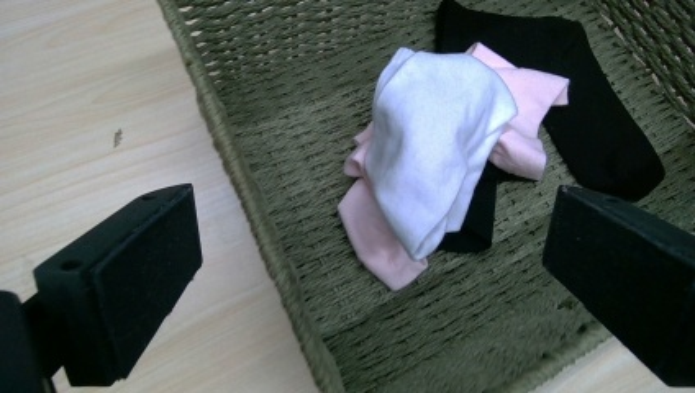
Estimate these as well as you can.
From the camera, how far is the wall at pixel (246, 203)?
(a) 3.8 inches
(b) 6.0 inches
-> b
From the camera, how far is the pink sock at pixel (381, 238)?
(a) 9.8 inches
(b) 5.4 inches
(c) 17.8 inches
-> a
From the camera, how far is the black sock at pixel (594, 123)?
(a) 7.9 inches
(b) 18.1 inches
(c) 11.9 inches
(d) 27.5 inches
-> c
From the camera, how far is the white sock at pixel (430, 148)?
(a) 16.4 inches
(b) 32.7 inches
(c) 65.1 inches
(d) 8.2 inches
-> d
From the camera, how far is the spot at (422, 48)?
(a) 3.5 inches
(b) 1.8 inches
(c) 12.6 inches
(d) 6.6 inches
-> c
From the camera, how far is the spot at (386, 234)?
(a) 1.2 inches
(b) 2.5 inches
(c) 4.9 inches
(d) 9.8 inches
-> d
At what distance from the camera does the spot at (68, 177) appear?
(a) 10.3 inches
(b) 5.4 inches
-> a
